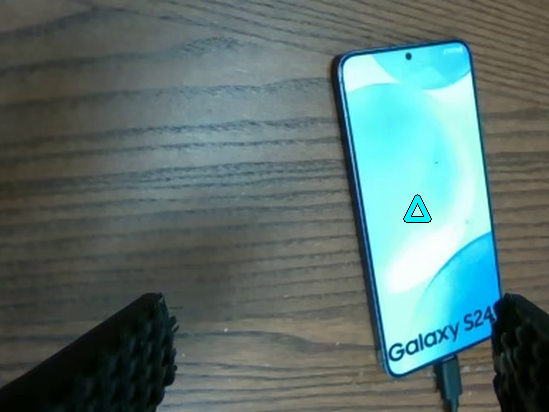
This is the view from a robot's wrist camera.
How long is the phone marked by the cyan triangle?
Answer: 15.9 cm.
